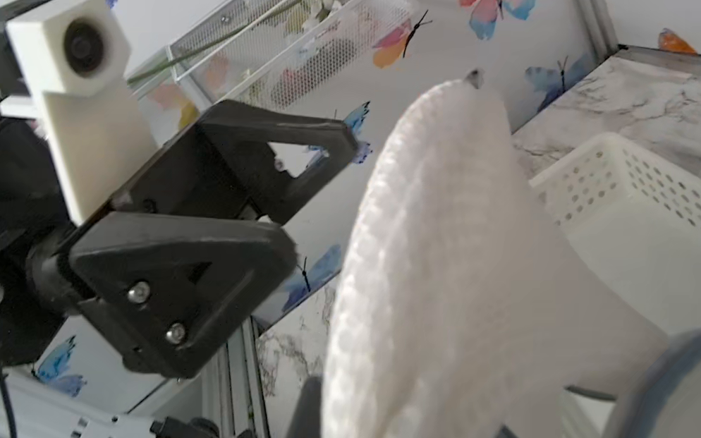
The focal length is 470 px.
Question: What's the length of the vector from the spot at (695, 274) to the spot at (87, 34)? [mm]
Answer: 530 millimetres

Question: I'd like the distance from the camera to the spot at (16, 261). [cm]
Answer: 24.5 centimetres

